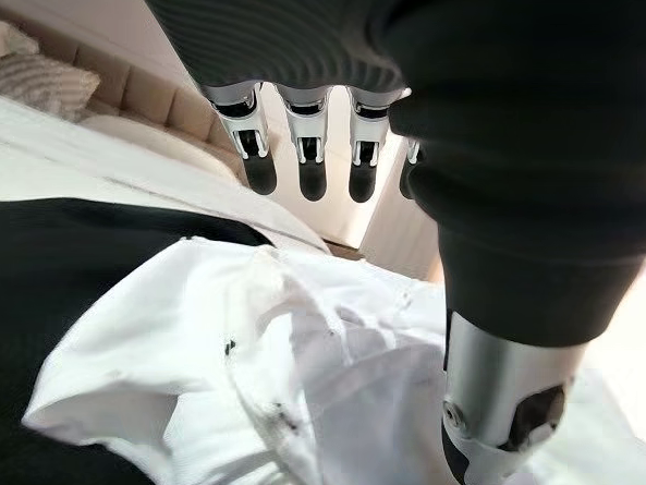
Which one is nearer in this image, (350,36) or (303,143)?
(350,36)

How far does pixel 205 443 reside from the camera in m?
0.10

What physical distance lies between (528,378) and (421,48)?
2.44 inches

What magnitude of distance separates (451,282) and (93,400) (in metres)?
0.10

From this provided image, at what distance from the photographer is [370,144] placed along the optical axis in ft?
0.51

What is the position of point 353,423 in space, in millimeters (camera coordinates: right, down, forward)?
(11, 59, 107)

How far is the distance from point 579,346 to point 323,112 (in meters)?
0.12

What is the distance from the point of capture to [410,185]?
2.66 inches

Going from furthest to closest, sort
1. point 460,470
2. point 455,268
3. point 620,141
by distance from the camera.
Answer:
1. point 460,470
2. point 455,268
3. point 620,141

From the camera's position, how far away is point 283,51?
0.07 m

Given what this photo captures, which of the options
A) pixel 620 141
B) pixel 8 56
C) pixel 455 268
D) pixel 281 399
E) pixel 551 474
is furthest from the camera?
pixel 8 56

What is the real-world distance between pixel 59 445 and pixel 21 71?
136.0cm

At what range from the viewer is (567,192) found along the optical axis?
0.05 metres

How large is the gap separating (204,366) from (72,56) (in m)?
1.54

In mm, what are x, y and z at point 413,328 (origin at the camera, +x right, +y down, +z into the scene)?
(50, 47, 181)

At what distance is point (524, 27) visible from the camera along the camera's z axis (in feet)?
0.14

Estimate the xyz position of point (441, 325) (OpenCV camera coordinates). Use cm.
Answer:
(6.8, 4.7, 18.8)

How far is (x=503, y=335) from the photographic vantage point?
62mm

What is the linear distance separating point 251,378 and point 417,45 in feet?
0.33

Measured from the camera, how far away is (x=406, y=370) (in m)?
0.13

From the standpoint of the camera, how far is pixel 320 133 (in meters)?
0.15

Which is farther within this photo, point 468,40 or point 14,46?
point 14,46

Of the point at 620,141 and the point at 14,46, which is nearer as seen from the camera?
the point at 620,141
